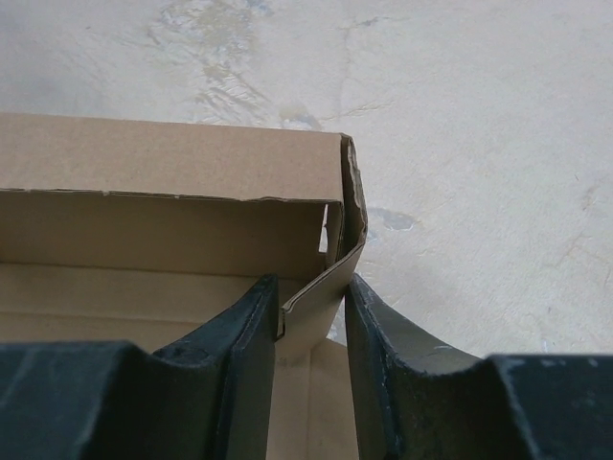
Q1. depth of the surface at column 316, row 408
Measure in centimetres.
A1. Roughly 19.9cm

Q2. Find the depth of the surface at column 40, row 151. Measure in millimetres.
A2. Roughly 106mm

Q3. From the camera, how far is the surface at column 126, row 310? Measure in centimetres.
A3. Roughly 21.6cm

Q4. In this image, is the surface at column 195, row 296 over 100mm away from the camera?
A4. Yes

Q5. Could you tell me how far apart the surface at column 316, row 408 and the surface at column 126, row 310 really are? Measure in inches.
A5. Roughly 4.8in

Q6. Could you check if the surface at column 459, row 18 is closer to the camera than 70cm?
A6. Yes

